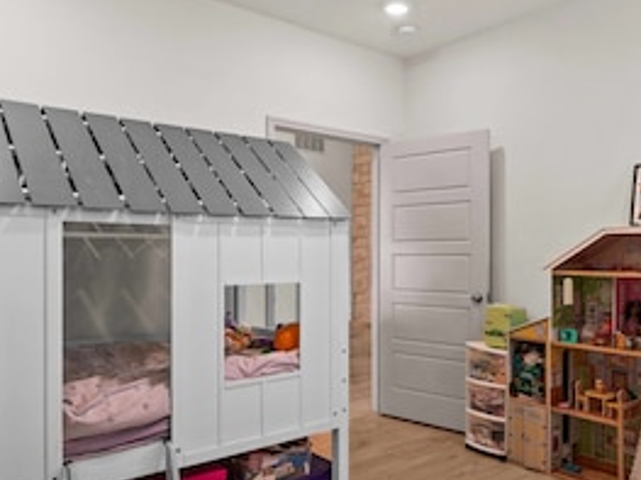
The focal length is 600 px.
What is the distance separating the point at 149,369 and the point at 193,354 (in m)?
0.22

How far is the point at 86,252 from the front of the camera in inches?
116

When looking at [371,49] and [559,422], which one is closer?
[559,422]

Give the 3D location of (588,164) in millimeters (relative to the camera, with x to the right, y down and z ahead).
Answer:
(1692, -444, 3754)

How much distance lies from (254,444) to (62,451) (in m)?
0.78

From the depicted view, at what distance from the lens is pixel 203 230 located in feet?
8.51

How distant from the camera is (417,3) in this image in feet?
13.5

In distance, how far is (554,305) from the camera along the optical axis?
3.43 metres

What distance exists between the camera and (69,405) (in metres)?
2.31

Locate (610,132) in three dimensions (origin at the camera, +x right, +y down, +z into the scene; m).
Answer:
(1.78, -0.62, 3.67)

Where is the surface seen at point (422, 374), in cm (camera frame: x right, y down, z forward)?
(80, 105, 448)

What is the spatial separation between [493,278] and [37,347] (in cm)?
304

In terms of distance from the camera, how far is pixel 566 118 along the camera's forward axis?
12.8 feet

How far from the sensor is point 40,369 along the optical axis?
2198mm

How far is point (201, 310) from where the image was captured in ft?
8.35

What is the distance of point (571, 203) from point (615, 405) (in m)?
1.37

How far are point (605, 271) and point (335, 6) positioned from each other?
7.86 ft

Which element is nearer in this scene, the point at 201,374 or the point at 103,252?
the point at 201,374

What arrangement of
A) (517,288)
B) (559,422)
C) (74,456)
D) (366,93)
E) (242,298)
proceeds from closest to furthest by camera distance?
(74,456) → (242,298) → (559,422) → (517,288) → (366,93)

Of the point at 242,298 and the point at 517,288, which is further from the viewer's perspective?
the point at 517,288

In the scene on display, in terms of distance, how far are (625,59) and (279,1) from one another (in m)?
2.15

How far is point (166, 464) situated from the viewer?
2.34 meters

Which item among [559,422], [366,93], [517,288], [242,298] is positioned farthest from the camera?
[366,93]
